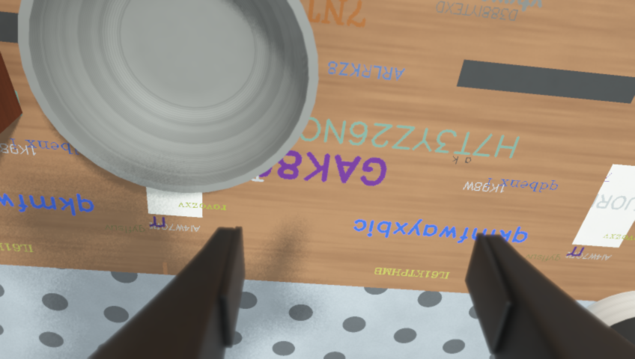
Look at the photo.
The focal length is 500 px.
gap between jaw tips and the bowl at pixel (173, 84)? Roughly is fine. about 11 centimetres
Tell me if the spot at pixel (136, 167) is further right than the fingers. Write 1 for yes and 0 for no. 0
how far is the hand from the spot at pixel (129, 257) at the finger tips
Roughly is fine. about 16 centimetres
How far is the fingertip position from the spot at pixel (397, 172)? Roughly is fine. about 11 centimetres
